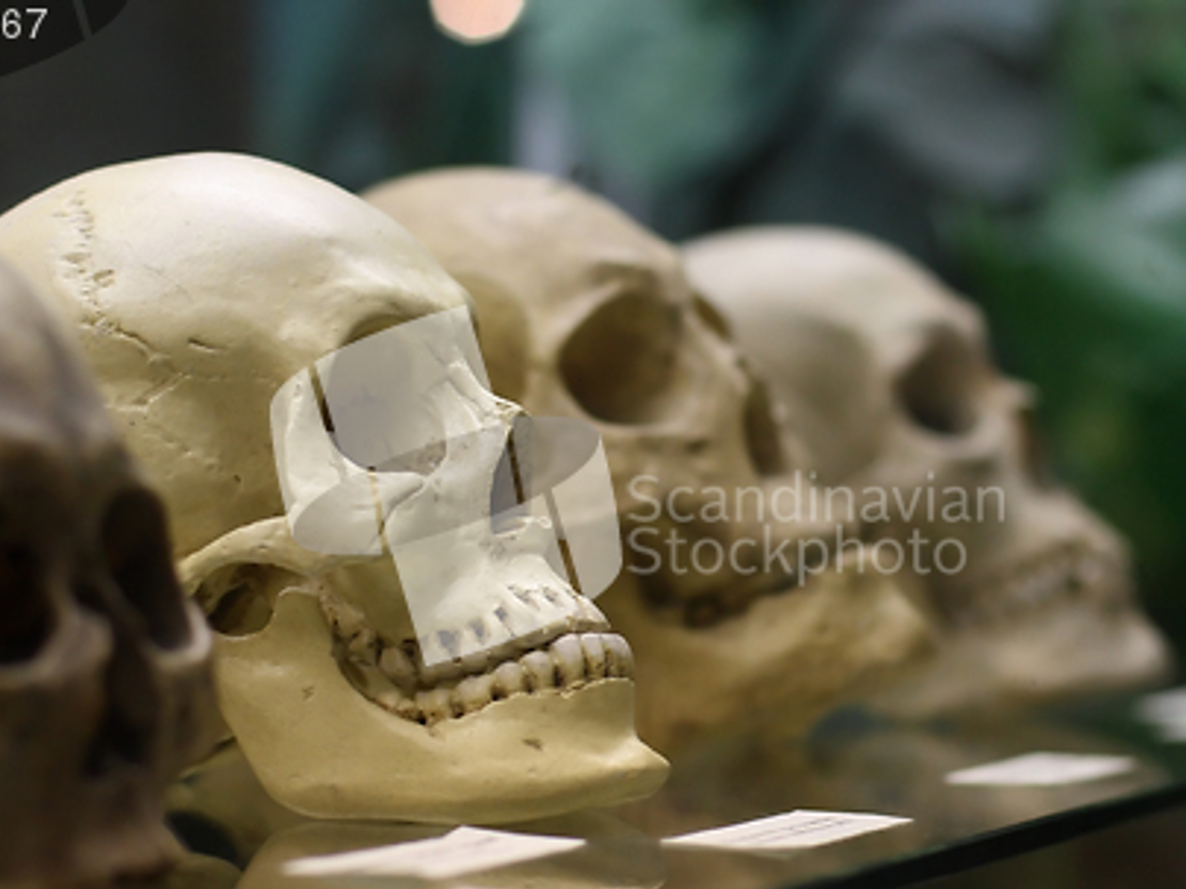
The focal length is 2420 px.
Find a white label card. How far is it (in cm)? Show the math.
Pixel: (438, 855)
Edge pixels: (286, 869), (585, 843)
Size in the image = sqrt((585 - 286)^2 + (869 - 843)^2) = 300 px
Physical size ≈ 7.0 cm
Depth = focal length * physical size / size in the image = 2420 * 7.0 / 300 = 56.5 cm
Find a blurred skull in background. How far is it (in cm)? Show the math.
Pixel: (935, 465)
Edge pixels: (764, 230), (1093, 688)
Size in the image = sqrt((1093 - 764)^2 + (688 - 230)^2) = 564 px
Physical size ≈ 21.6 cm
Depth = focal length * physical size / size in the image = 2420 * 21.6 / 564 = 92.7 cm
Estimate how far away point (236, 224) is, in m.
0.617
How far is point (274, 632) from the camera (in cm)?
62.2
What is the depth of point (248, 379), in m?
0.611
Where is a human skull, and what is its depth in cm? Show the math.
Pixel: (333, 591)
Edge pixels: (133, 168), (538, 814)
Size in the image = sqrt((538 - 133)^2 + (814 - 168)^2) = 762 px
Physical size ≈ 19.3 cm
Depth = focal length * physical size / size in the image = 2420 * 19.3 / 762 = 61.3 cm
